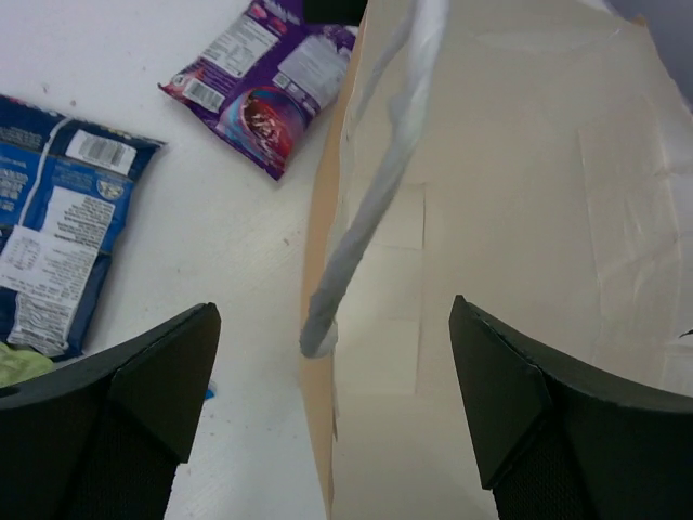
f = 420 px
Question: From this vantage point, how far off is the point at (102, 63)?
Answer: Looks like 39.3 centimeters.

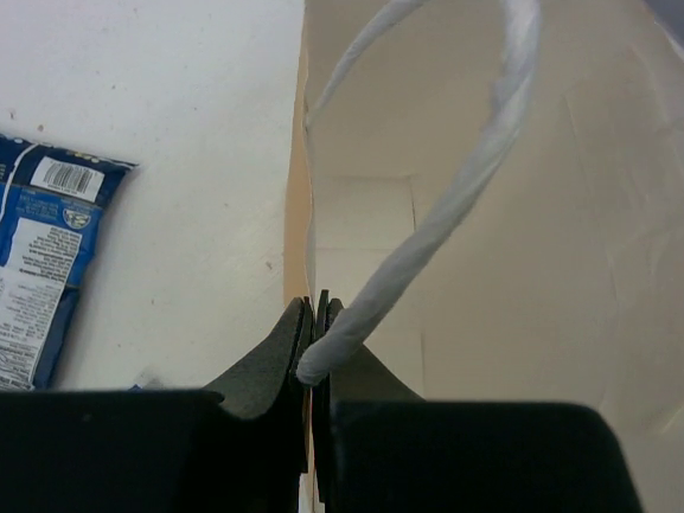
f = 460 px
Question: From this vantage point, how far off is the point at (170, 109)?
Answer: Looks like 41.2 centimeters.

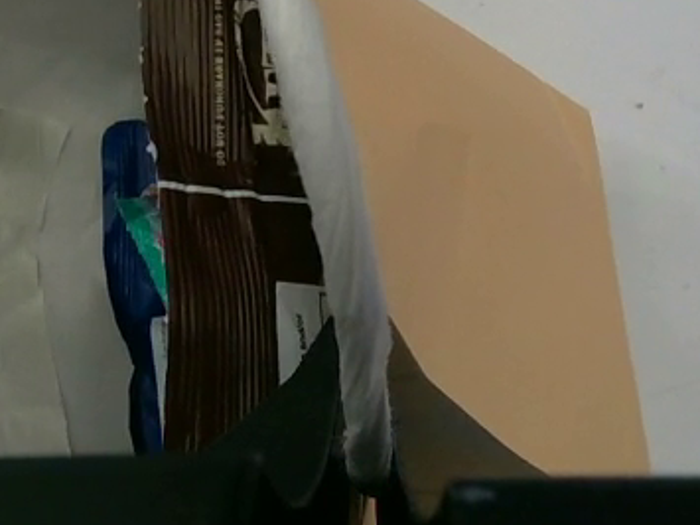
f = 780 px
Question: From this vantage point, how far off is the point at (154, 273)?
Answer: Looks like 27.7 centimeters.

